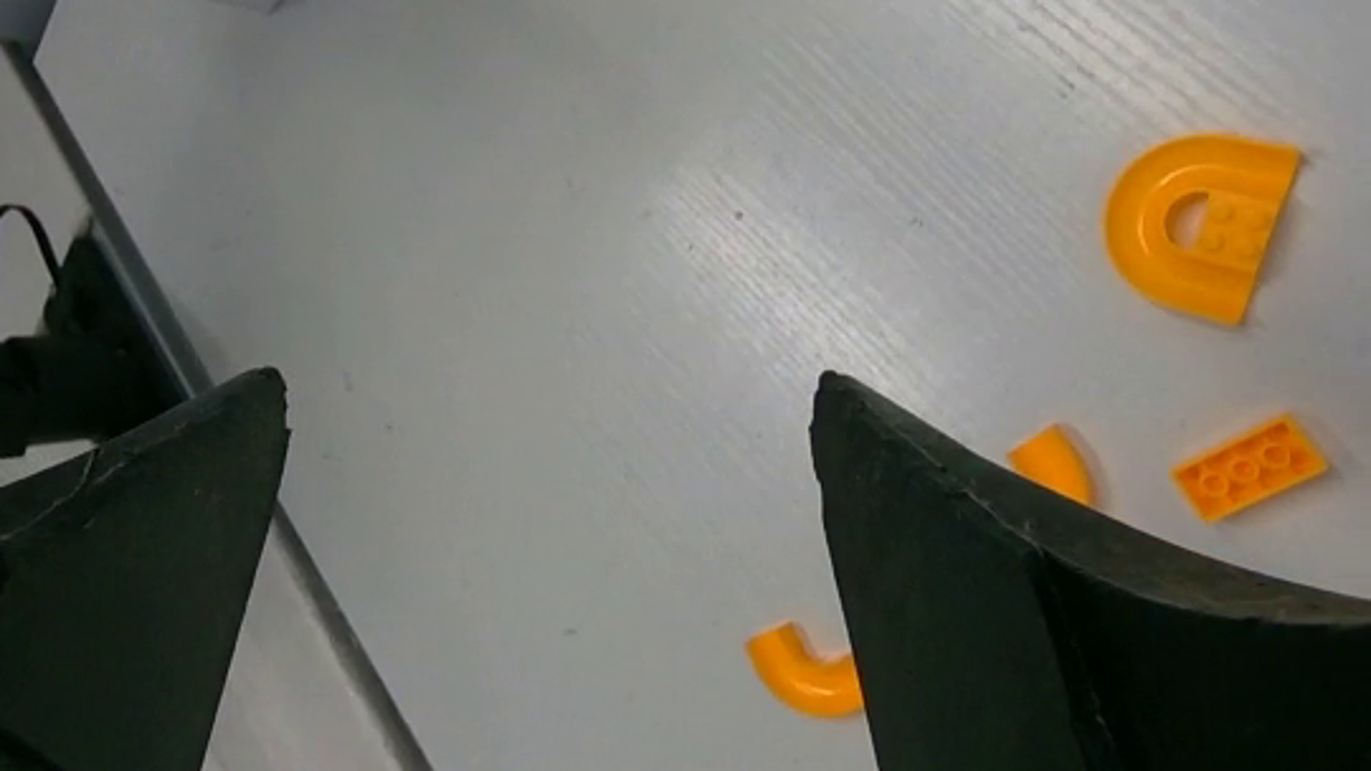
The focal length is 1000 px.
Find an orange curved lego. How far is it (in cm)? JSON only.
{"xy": [1205, 277], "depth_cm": 26.3}
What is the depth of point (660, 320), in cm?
37.2
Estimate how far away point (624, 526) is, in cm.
38.0
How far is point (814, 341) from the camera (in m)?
0.334
